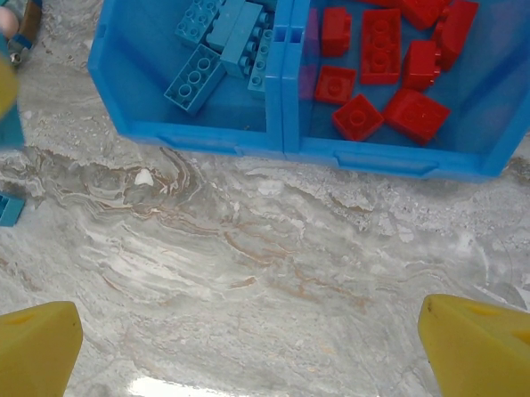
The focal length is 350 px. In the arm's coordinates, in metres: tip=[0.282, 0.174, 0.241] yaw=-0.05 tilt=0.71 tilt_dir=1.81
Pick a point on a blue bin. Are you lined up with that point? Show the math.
Blue bin: at (209, 134)
Spot straight below the gripper: (310, 279)
Error right in the image ≈ -0.073 m
Error up in the image ≈ 0.121 m
Image right, in the arm's axes = (cos(yaw), sin(yaw)) = (cos(-0.05), sin(-0.05)) = (0.999, -0.050)
Image up, in the arm's axes = (-sin(yaw), cos(yaw)) = (0.050, 0.999)
Move = error right * image right + error up * image up = -0.073 * (0.999, -0.050) + 0.121 * (0.050, 0.999) = (-0.067, 0.125) m
Goal = tip + move = (0.282, 0.174) + (-0.067, 0.125) = (0.215, 0.299) m
Distance to move = sqrt((-0.067)^2 + 0.125^2) = 0.142 m
Lined up (within 0.02 m)? 0.142 >= 0.02, so no
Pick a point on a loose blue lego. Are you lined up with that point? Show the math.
Loose blue lego: at (2, 207)
Spot straight below the gripper: (310, 279)
Error right in the image ≈ -0.320 m
Error up in the image ≈ 0.077 m
Image right, in the arm's axes = (cos(yaw), sin(yaw)) = (cos(-0.05), sin(-0.05)) = (0.999, -0.050)
Image up, in the arm's axes = (-sin(yaw), cos(yaw)) = (0.050, 0.999)
Move = error right * image right + error up * image up = -0.320 * (0.999, -0.050) + 0.077 * (0.050, 0.999) = (-0.316, 0.093) m
Goal = tip + move = (0.282, 0.174) + (-0.316, 0.093) = (-0.034, 0.267) m
Distance to move = sqrt((-0.316)^2 + 0.093^2) = 0.329 m
Lined up (within 0.02 m)? 0.329 >= 0.02, so no
